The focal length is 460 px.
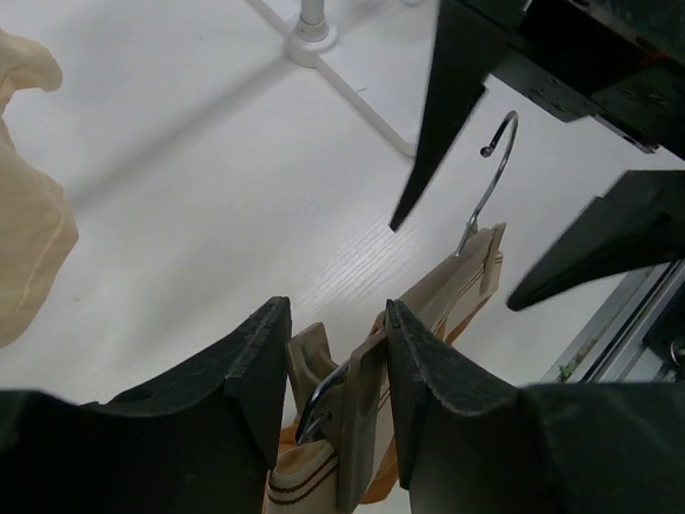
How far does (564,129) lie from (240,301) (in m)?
0.41

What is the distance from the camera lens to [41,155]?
44.0 centimetres

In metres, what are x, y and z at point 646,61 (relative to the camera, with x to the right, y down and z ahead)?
(0.079, -0.051, 0.116)

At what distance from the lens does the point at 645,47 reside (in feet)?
0.37

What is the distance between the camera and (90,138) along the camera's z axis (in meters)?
0.45

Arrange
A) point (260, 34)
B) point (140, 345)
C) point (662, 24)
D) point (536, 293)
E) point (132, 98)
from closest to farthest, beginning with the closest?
point (662, 24) → point (536, 293) → point (140, 345) → point (132, 98) → point (260, 34)

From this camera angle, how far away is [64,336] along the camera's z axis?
391 millimetres

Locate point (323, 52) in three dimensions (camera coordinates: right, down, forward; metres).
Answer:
(-0.021, -0.222, 0.497)

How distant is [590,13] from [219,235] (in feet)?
1.19

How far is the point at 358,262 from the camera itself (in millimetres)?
444

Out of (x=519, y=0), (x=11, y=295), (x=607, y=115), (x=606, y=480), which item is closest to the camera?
(x=606, y=480)

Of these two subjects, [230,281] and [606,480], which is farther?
[230,281]

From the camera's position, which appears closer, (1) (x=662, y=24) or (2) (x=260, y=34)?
(1) (x=662, y=24)

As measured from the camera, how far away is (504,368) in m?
0.43

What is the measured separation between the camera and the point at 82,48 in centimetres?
48.4

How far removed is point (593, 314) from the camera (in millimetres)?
458

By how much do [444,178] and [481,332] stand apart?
166 millimetres

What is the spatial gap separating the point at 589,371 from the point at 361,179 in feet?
0.97

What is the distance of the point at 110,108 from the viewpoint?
18.31 inches

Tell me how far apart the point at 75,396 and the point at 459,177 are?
41.1cm

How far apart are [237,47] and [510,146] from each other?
32.0 cm

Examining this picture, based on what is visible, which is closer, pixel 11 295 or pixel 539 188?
pixel 11 295

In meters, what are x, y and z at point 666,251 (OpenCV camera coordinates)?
(0.108, -0.002, 0.148)
